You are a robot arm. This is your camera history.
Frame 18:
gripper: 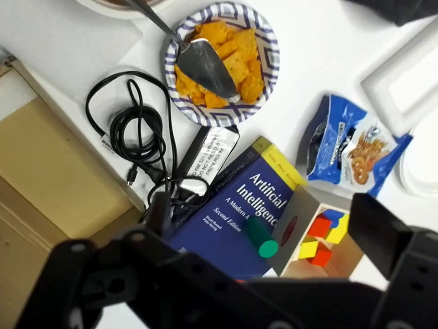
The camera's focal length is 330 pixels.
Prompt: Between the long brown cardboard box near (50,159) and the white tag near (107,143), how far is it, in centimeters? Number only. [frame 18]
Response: 7.6

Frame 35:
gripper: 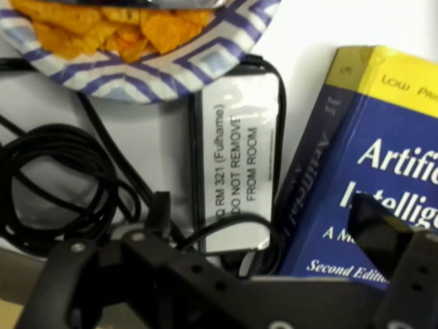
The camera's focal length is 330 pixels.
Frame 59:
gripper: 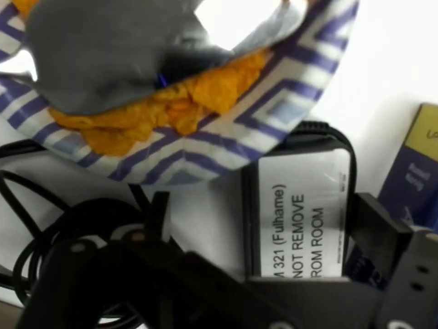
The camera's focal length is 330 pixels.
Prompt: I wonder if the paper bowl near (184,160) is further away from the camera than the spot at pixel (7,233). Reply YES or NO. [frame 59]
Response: NO.

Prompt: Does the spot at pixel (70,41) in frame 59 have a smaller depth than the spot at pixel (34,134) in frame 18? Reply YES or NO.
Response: YES.

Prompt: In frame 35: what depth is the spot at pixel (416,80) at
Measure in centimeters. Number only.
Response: 17.7

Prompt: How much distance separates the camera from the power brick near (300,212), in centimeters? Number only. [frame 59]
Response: 15.7

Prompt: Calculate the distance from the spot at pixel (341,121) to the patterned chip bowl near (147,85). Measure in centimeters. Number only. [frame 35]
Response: 10.4

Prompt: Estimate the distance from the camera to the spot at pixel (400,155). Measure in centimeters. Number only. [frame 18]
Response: 56.9

